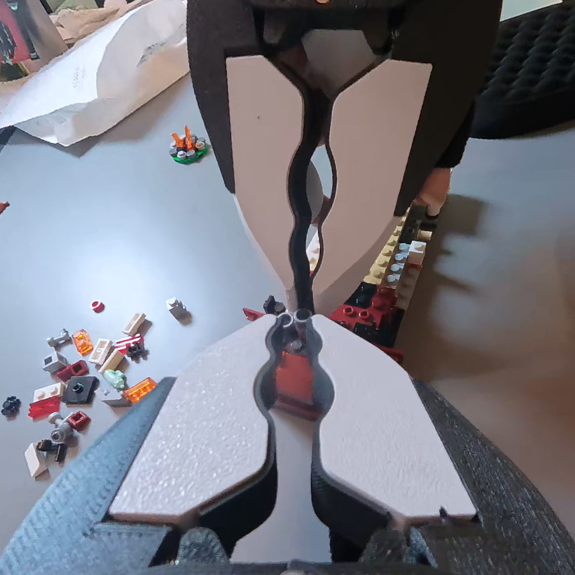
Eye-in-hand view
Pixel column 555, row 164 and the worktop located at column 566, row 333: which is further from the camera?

Pixel column 555, row 164 sits farther back.

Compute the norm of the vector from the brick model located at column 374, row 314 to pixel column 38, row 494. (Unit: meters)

Approximately 0.195 m.

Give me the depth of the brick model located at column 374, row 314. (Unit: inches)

The camera is 7.1 in from the brick model located at column 374, row 314.

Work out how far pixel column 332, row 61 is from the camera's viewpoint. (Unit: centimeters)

It's 13.8 cm away.

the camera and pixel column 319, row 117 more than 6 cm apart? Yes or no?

yes

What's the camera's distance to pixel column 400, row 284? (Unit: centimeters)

Close to 20.8 cm.

